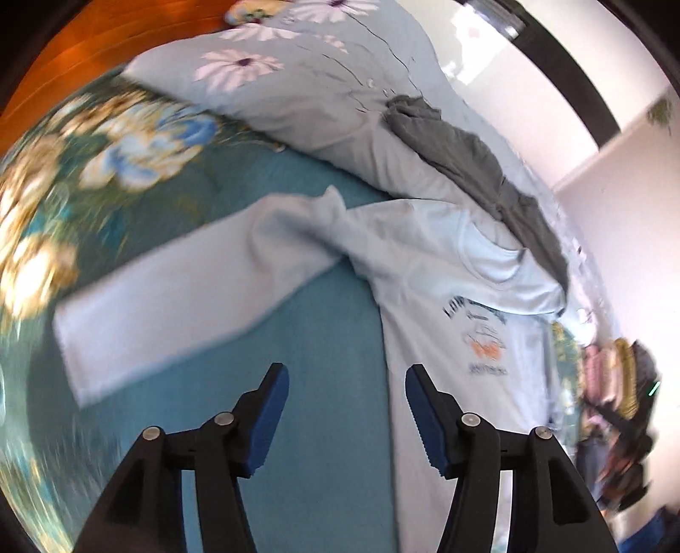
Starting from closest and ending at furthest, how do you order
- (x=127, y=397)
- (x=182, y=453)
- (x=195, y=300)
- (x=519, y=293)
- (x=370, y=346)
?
(x=182, y=453)
(x=127, y=397)
(x=195, y=300)
(x=370, y=346)
(x=519, y=293)

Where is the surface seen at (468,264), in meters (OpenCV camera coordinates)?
(0.183, -0.047, 0.343)

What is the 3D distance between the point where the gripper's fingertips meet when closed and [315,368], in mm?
88

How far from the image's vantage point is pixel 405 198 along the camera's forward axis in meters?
0.33

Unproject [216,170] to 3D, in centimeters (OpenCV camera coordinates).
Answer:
(-13.4, -13.6, 23.4)

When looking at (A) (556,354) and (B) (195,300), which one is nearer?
(B) (195,300)

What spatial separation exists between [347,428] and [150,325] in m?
0.18

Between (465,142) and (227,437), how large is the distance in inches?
23.77

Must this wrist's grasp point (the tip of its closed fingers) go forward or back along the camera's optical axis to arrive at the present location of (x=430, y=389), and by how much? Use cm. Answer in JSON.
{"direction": "back", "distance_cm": 4.0}

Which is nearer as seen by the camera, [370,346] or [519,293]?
[370,346]

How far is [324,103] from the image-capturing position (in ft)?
0.88

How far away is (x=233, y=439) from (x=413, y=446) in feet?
0.68

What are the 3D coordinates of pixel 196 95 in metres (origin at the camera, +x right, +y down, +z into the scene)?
(-0.193, -0.268, 0.229)

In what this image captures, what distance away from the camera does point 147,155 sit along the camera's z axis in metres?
0.20

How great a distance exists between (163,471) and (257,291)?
17.1 cm

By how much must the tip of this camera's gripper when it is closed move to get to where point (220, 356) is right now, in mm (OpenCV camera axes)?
(-91, 10, 50)

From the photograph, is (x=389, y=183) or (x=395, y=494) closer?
(x=395, y=494)

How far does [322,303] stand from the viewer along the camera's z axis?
23.9cm

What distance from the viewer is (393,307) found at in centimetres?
26.8

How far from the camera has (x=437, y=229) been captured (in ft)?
1.04

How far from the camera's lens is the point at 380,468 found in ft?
0.65

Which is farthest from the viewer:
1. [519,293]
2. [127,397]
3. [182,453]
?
[519,293]

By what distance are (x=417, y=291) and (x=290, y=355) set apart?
0.17 meters

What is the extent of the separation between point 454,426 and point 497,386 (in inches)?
11.63

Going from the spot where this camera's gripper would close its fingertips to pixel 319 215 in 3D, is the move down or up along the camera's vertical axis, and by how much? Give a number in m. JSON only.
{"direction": "up", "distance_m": 0.108}

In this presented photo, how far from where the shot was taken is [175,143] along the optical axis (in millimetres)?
219

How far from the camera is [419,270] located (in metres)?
0.29
